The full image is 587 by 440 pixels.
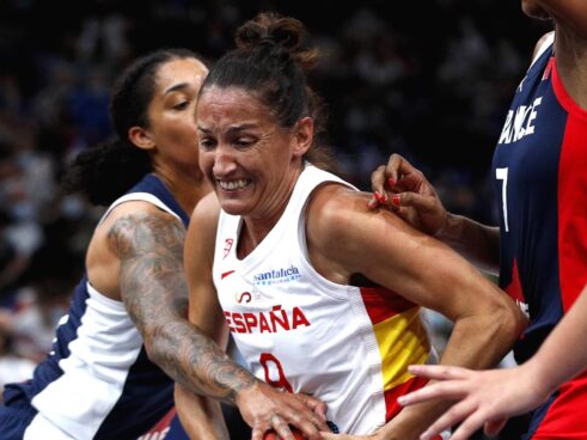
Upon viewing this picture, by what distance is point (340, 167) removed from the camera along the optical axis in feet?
13.0

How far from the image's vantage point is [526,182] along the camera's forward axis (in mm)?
2962

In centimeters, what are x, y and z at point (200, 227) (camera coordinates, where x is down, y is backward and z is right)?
(3, -376, -32)

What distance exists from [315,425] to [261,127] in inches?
35.8

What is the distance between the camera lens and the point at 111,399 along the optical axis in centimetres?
442

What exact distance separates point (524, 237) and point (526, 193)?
14cm

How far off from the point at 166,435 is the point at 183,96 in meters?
1.43

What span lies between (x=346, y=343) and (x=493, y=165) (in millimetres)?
687

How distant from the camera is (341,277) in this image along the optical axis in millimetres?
3263

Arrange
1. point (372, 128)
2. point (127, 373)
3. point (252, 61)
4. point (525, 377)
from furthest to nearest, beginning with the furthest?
point (372, 128), point (127, 373), point (252, 61), point (525, 377)

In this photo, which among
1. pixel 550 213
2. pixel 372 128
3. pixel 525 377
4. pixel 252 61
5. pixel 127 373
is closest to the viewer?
pixel 525 377

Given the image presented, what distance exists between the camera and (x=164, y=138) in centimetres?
470

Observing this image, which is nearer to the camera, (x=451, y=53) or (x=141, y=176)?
(x=141, y=176)

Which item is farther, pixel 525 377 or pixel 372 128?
pixel 372 128

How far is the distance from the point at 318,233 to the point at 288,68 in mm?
594

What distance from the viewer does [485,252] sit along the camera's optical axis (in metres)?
3.77

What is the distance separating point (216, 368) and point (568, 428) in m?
1.18

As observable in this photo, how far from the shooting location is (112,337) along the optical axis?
441 centimetres

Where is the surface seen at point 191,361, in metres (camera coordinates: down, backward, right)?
(0.47, -3.62, -0.34)

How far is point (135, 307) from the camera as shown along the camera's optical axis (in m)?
4.01

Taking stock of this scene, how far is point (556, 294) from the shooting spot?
298 cm

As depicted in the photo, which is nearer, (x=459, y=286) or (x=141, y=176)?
(x=459, y=286)

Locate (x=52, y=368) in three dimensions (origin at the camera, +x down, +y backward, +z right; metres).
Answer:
(0.63, -4.64, -1.02)
